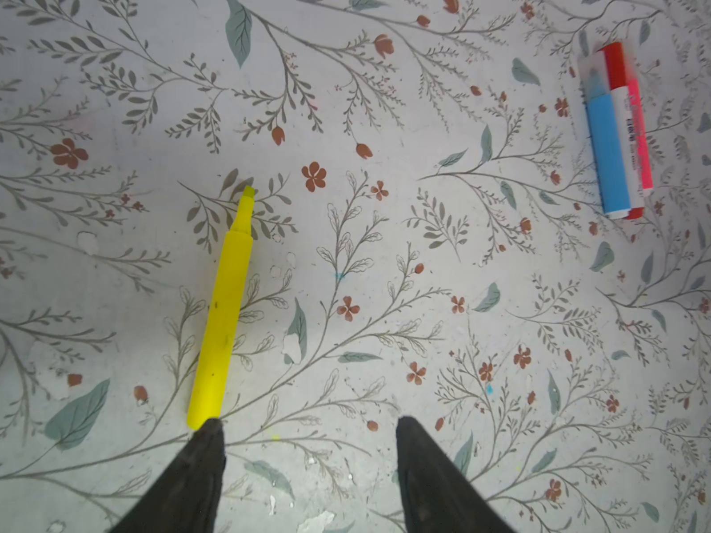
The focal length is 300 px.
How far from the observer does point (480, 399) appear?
0.225m

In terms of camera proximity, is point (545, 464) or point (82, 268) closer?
point (82, 268)

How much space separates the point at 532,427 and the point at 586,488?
71 mm

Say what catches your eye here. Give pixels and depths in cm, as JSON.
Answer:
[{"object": "table", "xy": [465, 323], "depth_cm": 22.4}, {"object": "yellow pen", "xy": [223, 318], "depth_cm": 14.4}]

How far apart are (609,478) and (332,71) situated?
0.361m

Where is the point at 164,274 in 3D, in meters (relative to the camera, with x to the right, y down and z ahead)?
(-0.100, 0.004, 0.144)

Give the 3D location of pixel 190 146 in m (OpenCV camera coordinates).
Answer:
(-0.092, -0.062, 0.153)

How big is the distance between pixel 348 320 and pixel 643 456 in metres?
0.293

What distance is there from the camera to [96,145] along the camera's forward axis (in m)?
0.134

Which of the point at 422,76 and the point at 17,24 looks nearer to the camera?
the point at 17,24

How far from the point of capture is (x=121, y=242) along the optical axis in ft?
0.449

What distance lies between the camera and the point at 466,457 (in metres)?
0.216

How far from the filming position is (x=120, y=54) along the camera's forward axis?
0.141 metres

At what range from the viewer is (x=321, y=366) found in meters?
0.177

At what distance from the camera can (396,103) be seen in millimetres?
211

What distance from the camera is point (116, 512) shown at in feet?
0.425

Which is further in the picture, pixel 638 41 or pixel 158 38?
pixel 638 41

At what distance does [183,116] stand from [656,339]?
41.7cm
